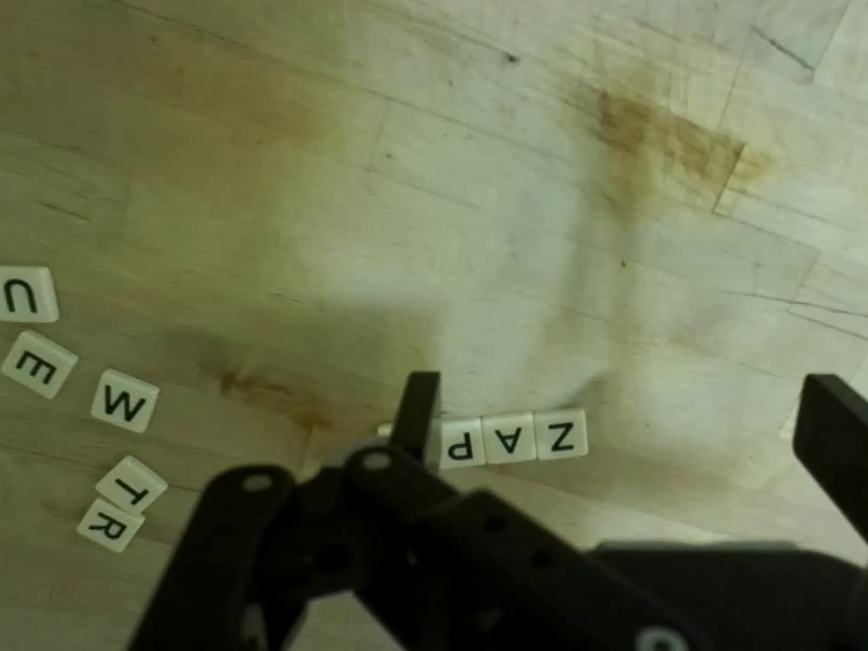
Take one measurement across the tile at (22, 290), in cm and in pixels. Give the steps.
Physical span ~ 1.9 cm
Endpoints: (22, 266), (22, 322)
Span in the image = 322 - 266 = 56 px
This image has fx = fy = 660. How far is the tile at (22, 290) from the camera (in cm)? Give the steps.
Distance from the camera = focal length * physical span / span in the image = 660 * 1.9 / 56 = 22.4 cm
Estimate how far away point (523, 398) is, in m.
0.240
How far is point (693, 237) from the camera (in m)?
0.219
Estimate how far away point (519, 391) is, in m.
0.239
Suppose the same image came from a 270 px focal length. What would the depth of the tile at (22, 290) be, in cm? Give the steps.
Distance from the camera = focal length * physical span / span in the image = 270 * 1.9 / 56 = 9.2 cm
